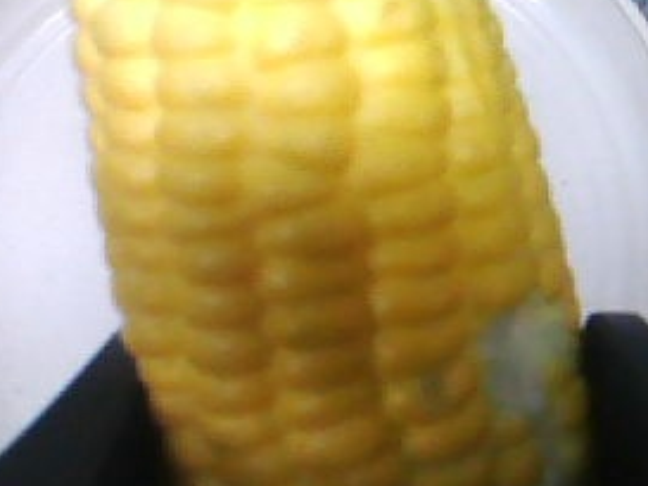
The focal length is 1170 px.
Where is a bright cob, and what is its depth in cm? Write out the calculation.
Position in the image: (345, 295)
Endpoints: (101, 197), (528, 121)
Span in the image = sqrt((528 - 101)^2 + (197 - 121)^2) = 434 px
Physical span ≈ 3.7 cm
Distance = focal length * physical span / span in the image = 1170 * 3.7 / 434 = 10.0 cm
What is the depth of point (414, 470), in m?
0.10
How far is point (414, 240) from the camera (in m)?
0.09
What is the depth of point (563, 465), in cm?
8.8
